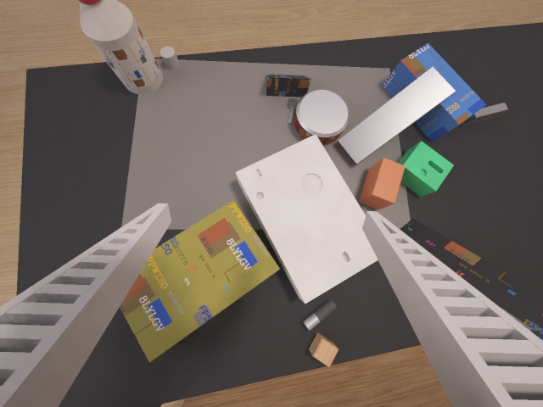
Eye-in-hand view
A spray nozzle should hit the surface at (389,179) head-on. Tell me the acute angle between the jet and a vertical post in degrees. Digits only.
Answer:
0
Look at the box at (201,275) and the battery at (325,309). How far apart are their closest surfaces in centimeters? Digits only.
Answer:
8
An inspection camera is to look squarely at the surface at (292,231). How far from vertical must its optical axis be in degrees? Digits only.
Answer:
0
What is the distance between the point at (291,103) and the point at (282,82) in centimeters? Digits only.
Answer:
4
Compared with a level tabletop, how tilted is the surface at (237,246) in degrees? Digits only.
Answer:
0
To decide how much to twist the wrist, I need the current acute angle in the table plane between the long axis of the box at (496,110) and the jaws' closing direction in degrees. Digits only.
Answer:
18
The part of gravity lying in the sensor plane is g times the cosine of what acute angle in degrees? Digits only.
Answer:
77
